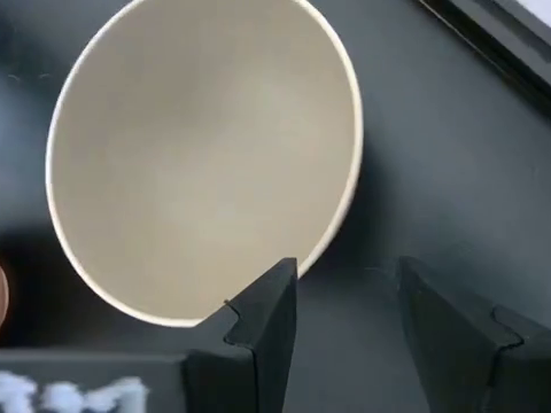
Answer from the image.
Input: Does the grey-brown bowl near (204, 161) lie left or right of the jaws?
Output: Left, as far as I can tell.
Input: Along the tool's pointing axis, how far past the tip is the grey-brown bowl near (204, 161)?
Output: Around 12.3 cm forward.
